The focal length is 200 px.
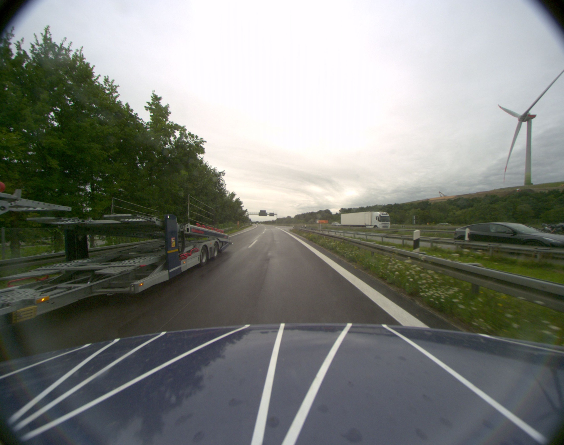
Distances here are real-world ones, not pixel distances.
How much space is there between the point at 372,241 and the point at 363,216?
1210 inches

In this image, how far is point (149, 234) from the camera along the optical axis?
6702mm

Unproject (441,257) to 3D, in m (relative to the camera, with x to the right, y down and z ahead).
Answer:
(7.67, 1.59, 9.61)

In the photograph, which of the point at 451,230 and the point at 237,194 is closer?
the point at 451,230

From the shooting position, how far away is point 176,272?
533 centimetres

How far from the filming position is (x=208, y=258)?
787 cm

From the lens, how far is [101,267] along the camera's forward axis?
509 cm

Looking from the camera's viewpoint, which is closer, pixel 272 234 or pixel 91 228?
pixel 91 228

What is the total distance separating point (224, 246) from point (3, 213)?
28.2 ft

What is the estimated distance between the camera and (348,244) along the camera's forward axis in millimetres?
9346

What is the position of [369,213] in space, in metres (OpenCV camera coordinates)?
(18.86, -2.40, 43.08)

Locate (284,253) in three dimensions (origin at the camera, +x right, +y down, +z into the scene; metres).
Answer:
(0.06, 1.53, 10.42)

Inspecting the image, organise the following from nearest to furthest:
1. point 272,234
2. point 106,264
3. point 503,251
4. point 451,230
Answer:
point 106,264 → point 503,251 → point 451,230 → point 272,234

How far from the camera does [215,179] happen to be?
32.1 m

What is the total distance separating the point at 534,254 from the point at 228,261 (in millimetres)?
11382

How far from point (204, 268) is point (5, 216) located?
5.58m

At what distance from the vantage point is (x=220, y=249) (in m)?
9.64

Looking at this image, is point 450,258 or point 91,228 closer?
point 91,228

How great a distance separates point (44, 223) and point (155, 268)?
236 cm

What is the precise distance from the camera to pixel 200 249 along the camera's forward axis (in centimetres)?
720

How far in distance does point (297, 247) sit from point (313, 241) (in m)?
2.55

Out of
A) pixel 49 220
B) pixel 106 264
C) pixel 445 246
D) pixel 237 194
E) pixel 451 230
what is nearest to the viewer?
pixel 49 220

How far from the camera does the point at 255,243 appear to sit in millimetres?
16561
